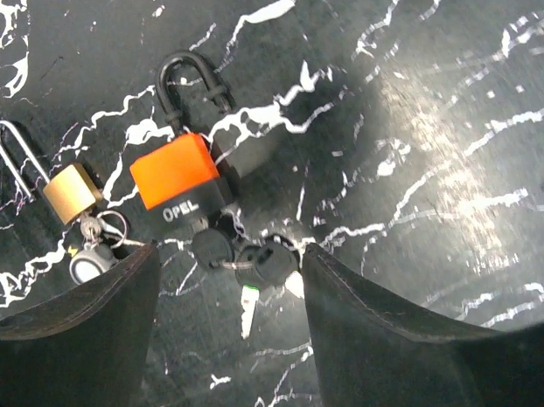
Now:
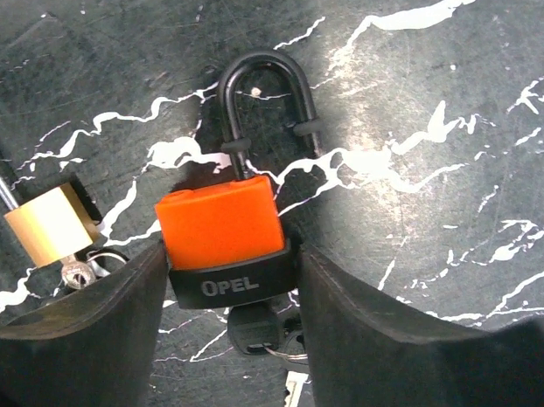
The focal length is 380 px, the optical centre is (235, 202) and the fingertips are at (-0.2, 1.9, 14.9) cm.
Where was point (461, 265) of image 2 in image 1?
[355, 184]
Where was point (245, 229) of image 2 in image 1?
[180, 169]
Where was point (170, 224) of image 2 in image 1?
[139, 176]
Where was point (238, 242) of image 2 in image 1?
[177, 179]
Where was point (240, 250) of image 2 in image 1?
[183, 183]
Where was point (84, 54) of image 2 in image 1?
[82, 78]
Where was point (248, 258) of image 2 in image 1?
[188, 187]
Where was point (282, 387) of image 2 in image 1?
[241, 307]
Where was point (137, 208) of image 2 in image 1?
[124, 175]
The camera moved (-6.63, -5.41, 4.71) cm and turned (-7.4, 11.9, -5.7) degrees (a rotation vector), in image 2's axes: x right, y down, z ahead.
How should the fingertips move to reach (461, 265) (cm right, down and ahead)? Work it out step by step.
Match in image 1: (355, 184)
Lens distortion: small
With the camera's turn undone = (355, 184) rotated by (7.4, -11.9, 5.7) degrees = (277, 144)
Shift in x = 277 - 461 = -184 px
Pixels from centre = 277 - 235 = 42 px
Depth = (focal length * move right - pixels from centre * move ahead) / shift = (380 * (-6.63) - 42 * 4.71) / (-184) = (-2519.4 - 197.82) / (-184) = -2717.22 / (-184) = 14.8 cm
Right of the camera = (x - centre x) * depth / focal length = (461 - 235) * 14.8 / 380 = 8.8 cm
Down from the camera = (y - centre y) * depth / focal length = (265 - 202) * 14.8 / 380 = 2.5 cm
From the fingertips = (right, down, depth) - fingertips = (8.8, 2.5, 14.8) - (-0.2, 1.9, 14.9) = (9.0, 0.6, -0.1) cm
Would closing now pinch that exact spot? no
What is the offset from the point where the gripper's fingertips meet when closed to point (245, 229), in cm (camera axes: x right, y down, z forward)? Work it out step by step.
Match in image 1: (180, 169)
Lens distortion: small
With the camera's turn undone = (180, 169) rotated by (7.4, -11.9, 5.7) degrees = (100, 106)
Shift in x = 100 - 245 = -145 px
Pixels from centre = 100 - 235 = -135 px
Depth = (focal length * move right - pixels from centre * move ahead) / shift = (380 * (-6.63) - (-135) * 4.71) / (-145) = (-2519.4 - (-635.85)) / (-145) = -1883.55 / (-145) = 13.0 cm
Right of the camera = (x - centre x) * depth / focal length = (245 - 235) * 13.0 / 380 = 0.3 cm
Down from the camera = (y - centre y) * depth / focal length = (229 - 202) * 13.0 / 380 = 0.9 cm
From the fingertips = (right, down, depth) - fingertips = (0.3, 0.9, 13.0) - (-0.2, 1.9, 14.9) = (0.5, -1.0, -1.9) cm
Would closing now pinch that exact spot? no
